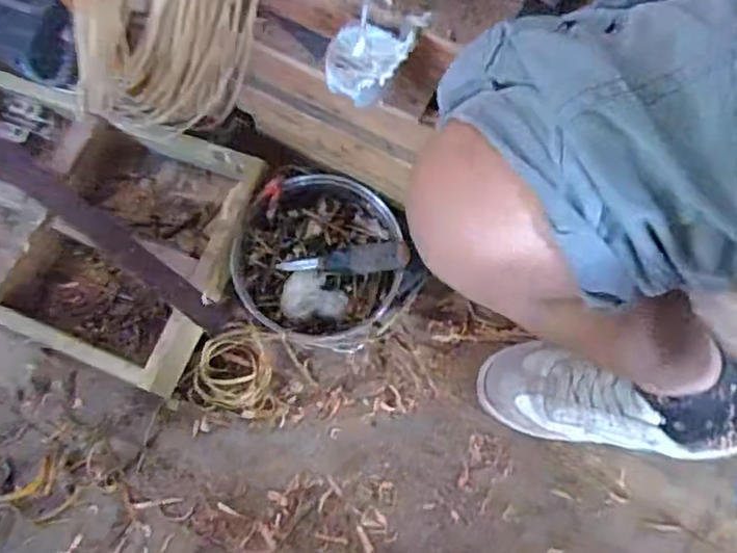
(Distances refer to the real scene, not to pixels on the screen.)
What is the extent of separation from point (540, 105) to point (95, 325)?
1.727 ft

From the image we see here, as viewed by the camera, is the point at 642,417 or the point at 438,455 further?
the point at 438,455

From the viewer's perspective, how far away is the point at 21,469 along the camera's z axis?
651 mm

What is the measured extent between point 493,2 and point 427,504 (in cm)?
46.4

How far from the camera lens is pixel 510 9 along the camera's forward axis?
17.79 inches

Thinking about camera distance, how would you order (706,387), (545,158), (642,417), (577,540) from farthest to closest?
(577,540) > (642,417) > (706,387) > (545,158)

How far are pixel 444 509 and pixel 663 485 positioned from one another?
0.221m

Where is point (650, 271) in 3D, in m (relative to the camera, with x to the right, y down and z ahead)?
(0.151, -0.003, 0.347)

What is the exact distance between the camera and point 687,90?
1.035 ft

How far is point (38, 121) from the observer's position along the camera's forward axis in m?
0.735

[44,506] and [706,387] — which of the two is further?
[44,506]

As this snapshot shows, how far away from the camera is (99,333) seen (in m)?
0.669

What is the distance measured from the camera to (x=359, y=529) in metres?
0.638

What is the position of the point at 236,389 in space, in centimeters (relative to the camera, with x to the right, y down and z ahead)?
(-13.4, 11.5, 65.6)

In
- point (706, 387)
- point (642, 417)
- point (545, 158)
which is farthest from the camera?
point (642, 417)

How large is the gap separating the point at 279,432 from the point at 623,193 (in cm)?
45.5

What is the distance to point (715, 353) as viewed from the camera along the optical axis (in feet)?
1.685

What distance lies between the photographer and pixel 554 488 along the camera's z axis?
2.132ft

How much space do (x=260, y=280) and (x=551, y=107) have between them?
0.431m

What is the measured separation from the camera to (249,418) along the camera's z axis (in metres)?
0.660

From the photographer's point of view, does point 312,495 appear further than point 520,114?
Yes

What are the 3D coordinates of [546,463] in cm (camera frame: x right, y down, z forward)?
(18.1, 19.0, 65.6)
